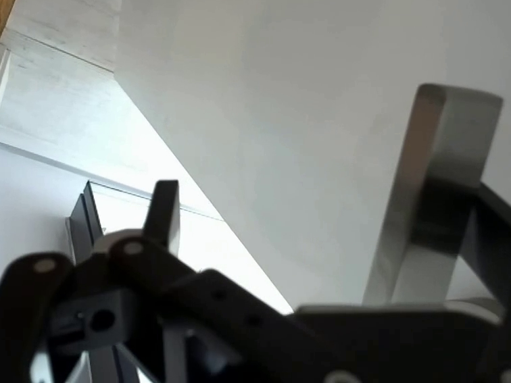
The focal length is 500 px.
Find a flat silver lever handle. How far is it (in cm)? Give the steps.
Position in the image: (453, 156)
Edge pixels: (391, 189), (461, 207)
Size in the image = sqrt((461 - 391)**2 + (207 - 189)**2) = 72 px
Physical size ~ 2.1 cm
Depth = focal length * physical size / size in the image = 500 * 2.1 / 72 = 14.6 cm
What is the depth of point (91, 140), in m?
1.113
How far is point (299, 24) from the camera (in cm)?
38.7
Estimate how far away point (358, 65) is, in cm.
32.1
